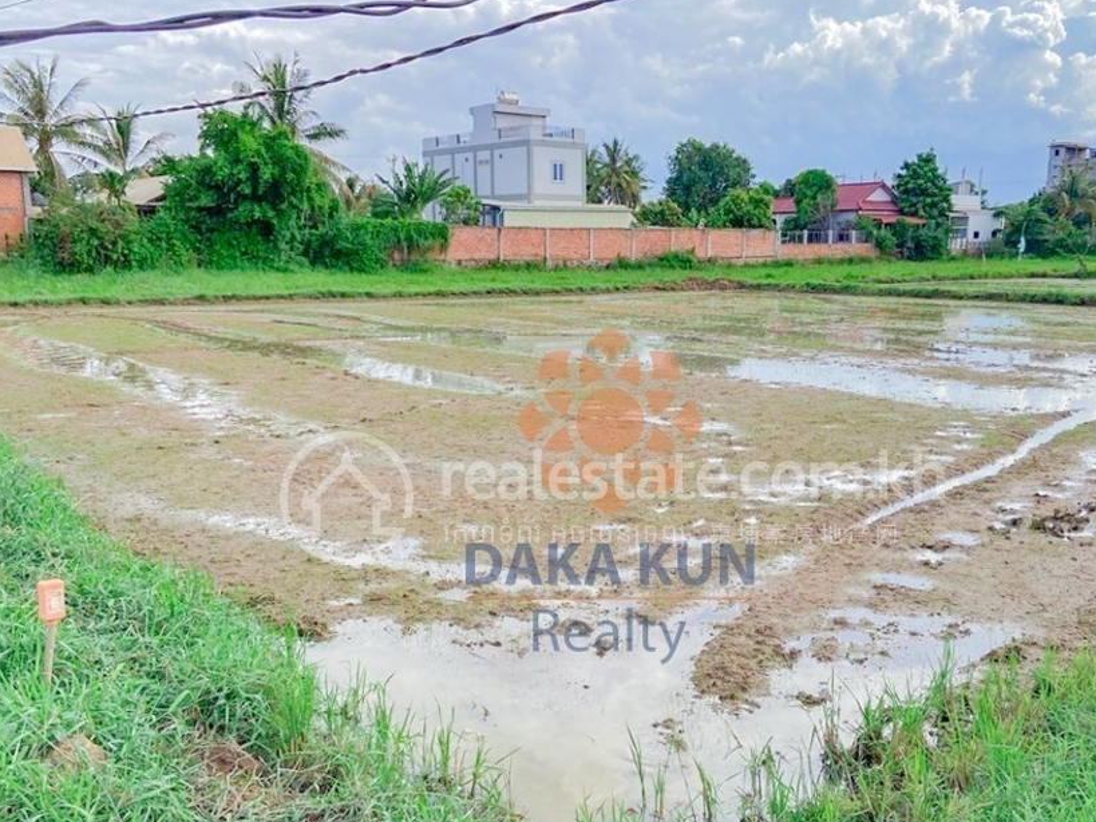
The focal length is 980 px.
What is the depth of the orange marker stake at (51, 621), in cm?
269.9
